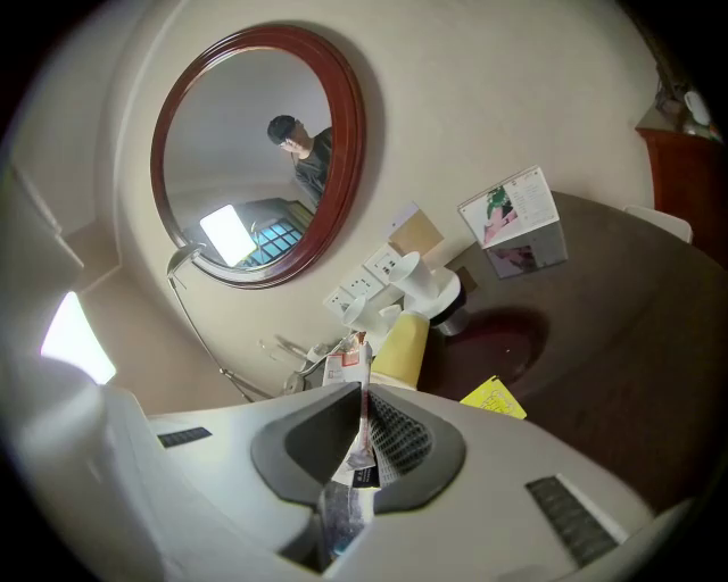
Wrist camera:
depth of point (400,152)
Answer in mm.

299mm

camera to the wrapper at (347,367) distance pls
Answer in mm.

135mm

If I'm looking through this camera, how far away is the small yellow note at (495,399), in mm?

155mm

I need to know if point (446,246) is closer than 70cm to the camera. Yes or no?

Yes

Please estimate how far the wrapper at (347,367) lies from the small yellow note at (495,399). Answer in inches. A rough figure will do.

7in

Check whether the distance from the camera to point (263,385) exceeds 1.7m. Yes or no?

No

